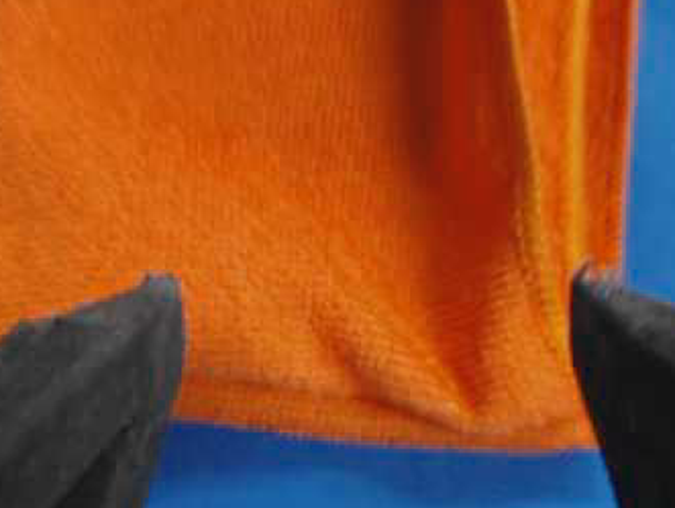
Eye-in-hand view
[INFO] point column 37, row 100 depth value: 28 centimeters
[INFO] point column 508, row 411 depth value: 25 centimeters
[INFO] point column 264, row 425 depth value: 26 centimeters
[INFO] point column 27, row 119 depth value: 28 centimeters
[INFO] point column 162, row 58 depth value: 29 centimeters
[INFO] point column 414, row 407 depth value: 26 centimeters
